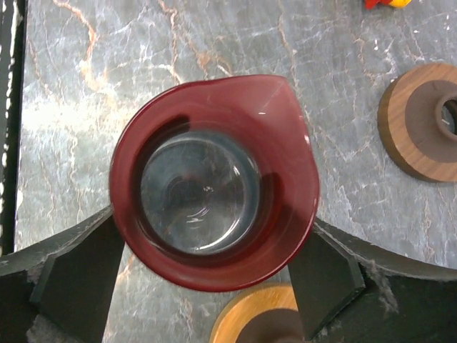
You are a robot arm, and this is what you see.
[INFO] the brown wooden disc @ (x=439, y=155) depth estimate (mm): 245
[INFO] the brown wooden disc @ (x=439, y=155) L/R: right
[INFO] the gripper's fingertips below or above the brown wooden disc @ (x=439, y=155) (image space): below
